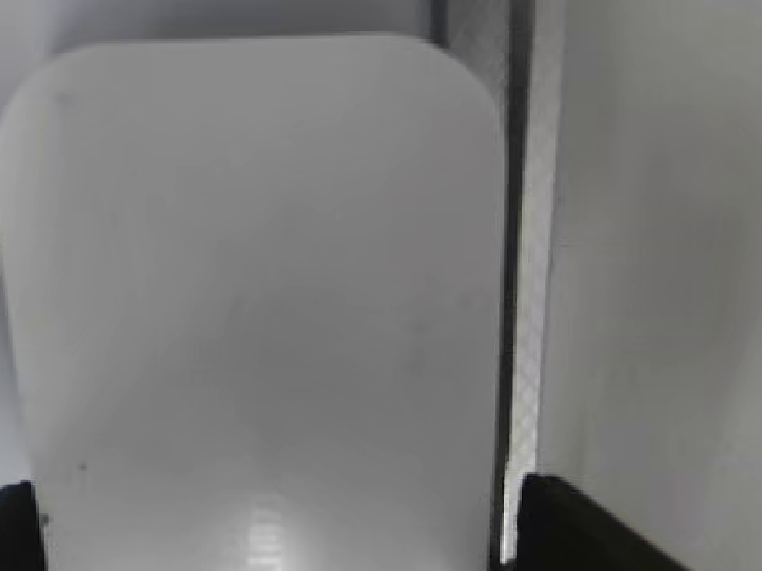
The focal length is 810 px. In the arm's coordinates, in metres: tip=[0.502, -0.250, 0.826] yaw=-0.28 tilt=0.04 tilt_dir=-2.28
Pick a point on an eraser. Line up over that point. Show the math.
Eraser: at (274, 527)
Going straight down, the gripper lands at: (277, 534)
Error right in the image ≈ -0.001 m
Error up in the image ≈ 0.006 m
Image right, in the arm's axes = (cos(yaw), sin(yaw)) = (cos(-0.28), sin(-0.28)) = (0.961, -0.276)
Image up, in the arm's axes = (-sin(yaw), cos(yaw)) = (0.276, 0.961)
Move = error right * image right + error up * image up = -0.001 * (0.961, -0.276) + 0.006 * (0.276, 0.961) = (0.001, 0.006) m
Goal = tip + move = (0.502, -0.250) + (0.001, 0.006) = (0.503, -0.244) m
Distance to move = sqrt(0.001^2 + 0.006^2) = 0.006 m
Lined up before moving (within 0.02 m)? 0.006 < 0.02, so yes
